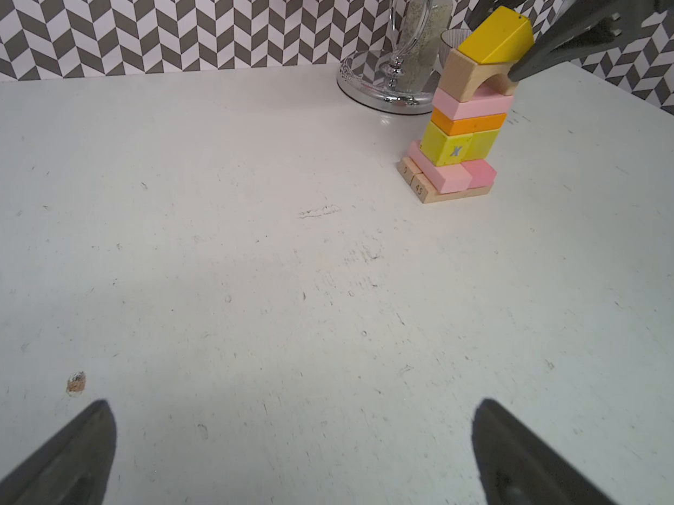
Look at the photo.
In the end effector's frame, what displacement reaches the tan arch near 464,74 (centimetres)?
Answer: 14.4 centimeters to the right; 5.0 centimeters up; 24.4 centimeters forward
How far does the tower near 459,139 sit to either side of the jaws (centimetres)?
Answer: 15.5 centimeters to the right
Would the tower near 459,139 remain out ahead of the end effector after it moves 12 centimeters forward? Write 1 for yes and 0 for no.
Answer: 1
